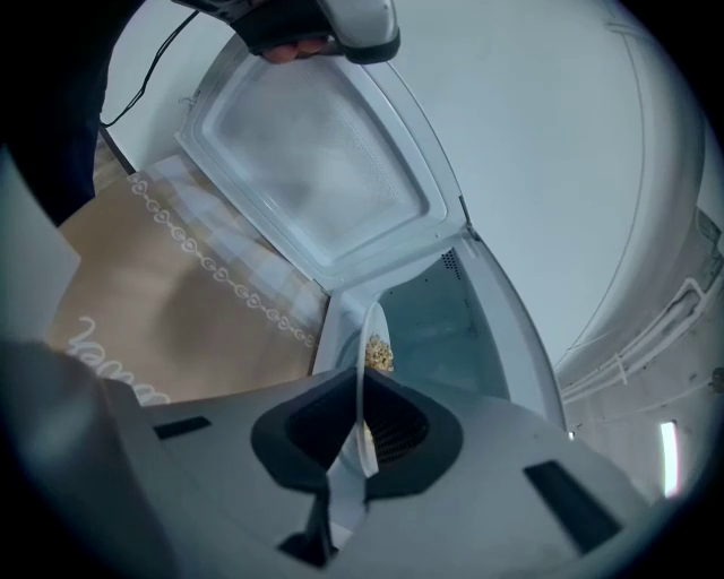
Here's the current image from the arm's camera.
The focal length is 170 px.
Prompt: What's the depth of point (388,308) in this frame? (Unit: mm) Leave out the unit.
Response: 332

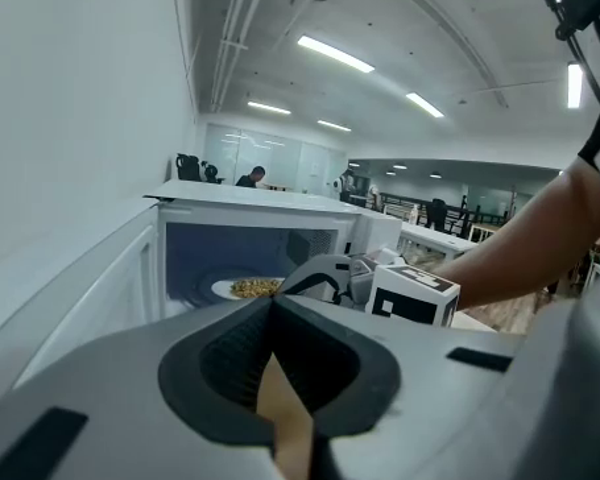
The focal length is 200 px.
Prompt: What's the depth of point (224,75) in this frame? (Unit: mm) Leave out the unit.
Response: 2735

